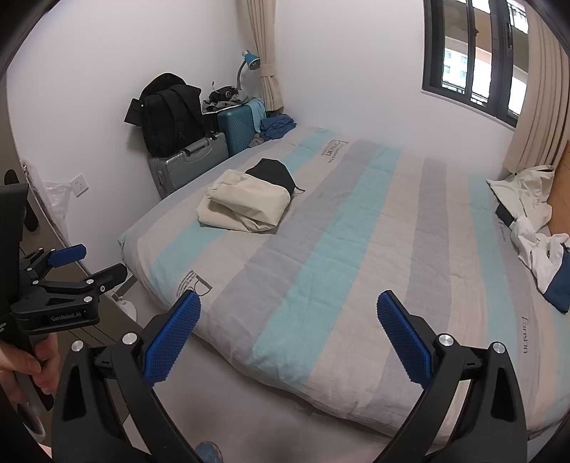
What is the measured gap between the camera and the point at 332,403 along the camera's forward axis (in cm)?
35.5

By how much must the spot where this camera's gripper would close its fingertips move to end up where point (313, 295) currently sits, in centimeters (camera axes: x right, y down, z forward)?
(5.0, 11.4, 38.9)

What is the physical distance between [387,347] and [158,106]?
4.338ft

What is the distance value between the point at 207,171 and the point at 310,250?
34.03 inches

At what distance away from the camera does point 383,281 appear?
54.1 centimetres

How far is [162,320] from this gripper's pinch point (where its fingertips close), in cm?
7.7

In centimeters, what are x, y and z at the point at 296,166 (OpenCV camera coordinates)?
(2.1, -33.4, 107.6)

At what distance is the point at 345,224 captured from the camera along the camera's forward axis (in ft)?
2.360

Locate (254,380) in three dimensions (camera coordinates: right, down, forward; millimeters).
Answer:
(-155, 609, 752)

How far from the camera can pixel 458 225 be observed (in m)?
0.705

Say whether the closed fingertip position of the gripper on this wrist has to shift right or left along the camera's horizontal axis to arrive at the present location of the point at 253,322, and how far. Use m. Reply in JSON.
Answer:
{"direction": "left", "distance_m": 0.089}

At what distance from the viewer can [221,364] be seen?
79.9 cm

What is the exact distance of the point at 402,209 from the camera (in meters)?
0.784

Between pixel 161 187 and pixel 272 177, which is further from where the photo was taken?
pixel 161 187

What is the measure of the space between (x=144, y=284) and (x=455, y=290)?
3.343 feet

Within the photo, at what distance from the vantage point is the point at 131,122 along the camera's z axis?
30.57 inches

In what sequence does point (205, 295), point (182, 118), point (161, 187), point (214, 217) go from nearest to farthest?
point (205, 295) → point (214, 217) → point (182, 118) → point (161, 187)

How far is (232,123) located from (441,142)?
1.295 m

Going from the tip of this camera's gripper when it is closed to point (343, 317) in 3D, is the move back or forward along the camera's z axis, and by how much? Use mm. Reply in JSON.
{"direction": "forward", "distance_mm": 342}

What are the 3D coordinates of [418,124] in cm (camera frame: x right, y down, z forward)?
(76.8, -66.3, 106.2)

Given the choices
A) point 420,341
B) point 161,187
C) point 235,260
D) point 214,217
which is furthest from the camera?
point 161,187

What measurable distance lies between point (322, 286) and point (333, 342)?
0.493 feet

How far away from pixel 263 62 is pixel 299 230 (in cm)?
122.2

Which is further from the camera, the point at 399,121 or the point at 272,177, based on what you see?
the point at 399,121

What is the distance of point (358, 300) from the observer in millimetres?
503

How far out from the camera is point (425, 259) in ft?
1.947

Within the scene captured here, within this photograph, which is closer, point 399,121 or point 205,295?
point 205,295
